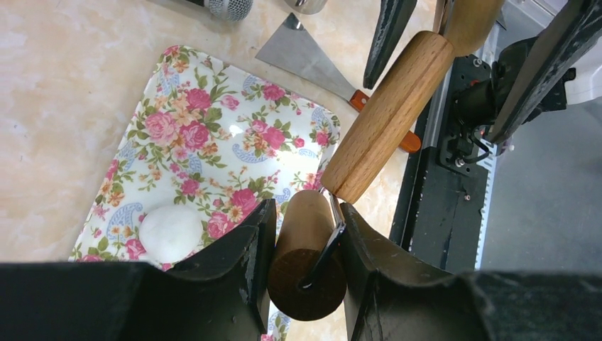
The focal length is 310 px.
After trading the spots of the dough and the wooden handle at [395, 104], which way would the dough have moved in the picture, left or right?
Answer:
Right
If the only one of the dough and the wooden handle left unmoved is the one nearest the lens, is the dough left unmoved?
Answer:
No
If you listed the objects in the order a Hebrew reader scans a line, which comes last, the wooden roller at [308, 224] or the dough?
Answer:
The dough
Pulling the wooden handle to centre it in the picture: is the trailing edge its right or left side?
Answer:
Right
